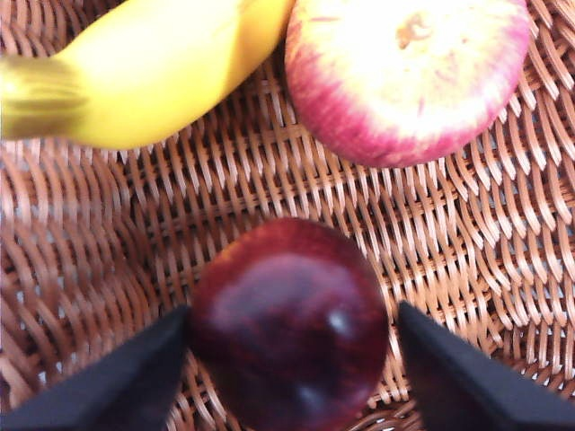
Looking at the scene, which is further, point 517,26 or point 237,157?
point 237,157

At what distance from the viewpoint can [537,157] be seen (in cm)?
14.2

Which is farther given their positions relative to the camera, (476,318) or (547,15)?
(476,318)

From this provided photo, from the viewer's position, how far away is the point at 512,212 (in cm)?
15.4

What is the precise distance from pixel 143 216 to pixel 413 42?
113 millimetres

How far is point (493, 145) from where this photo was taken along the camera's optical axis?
0.510 feet

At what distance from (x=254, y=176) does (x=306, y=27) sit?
66mm

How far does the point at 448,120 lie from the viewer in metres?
0.108

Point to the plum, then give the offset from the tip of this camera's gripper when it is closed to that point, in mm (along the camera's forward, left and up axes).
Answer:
(289, 328), offset (-23, 2, 2)

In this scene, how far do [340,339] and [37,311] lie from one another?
3.14 inches

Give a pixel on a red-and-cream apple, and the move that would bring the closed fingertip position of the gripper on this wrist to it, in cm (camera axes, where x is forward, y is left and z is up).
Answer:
[409,75], offset (-1.6, -2.9, 6.6)

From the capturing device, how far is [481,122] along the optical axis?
0.109 metres

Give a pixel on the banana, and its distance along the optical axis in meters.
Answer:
(145,73), 0.108 meters

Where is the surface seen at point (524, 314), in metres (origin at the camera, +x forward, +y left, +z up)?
(0.162, -0.091, -0.039)

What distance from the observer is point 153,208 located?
0.522ft

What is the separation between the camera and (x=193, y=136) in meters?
0.163

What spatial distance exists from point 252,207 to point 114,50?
78mm

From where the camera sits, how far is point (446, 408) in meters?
0.089

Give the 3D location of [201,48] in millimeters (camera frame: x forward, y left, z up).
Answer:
(119, 27, 49)

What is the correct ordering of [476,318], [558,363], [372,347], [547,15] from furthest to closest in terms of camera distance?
[476,318] → [558,363] → [547,15] → [372,347]
